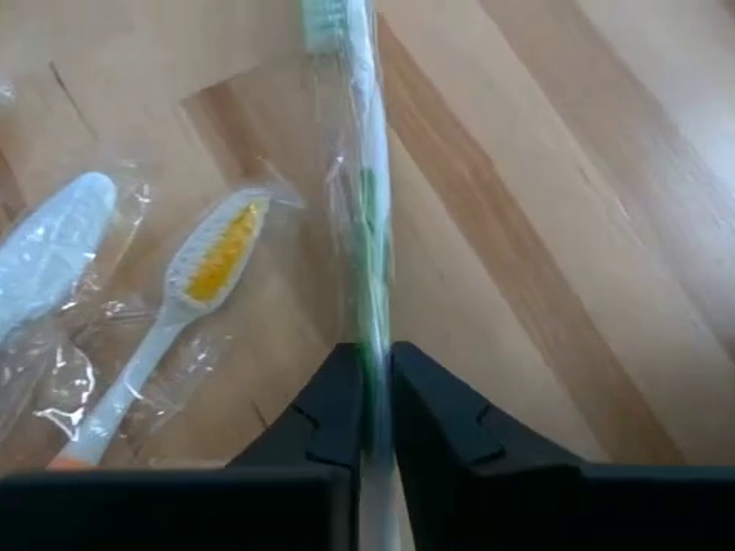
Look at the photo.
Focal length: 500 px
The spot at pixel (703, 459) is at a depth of 0.126 metres.
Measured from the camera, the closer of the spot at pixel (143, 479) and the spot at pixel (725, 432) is the spot at pixel (143, 479).
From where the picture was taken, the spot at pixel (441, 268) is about 0.123 metres away.
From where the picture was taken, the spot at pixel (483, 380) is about 0.119 metres away.
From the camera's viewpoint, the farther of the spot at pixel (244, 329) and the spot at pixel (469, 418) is the spot at pixel (244, 329).
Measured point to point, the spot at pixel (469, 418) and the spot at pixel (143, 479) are 0.048 metres apart.
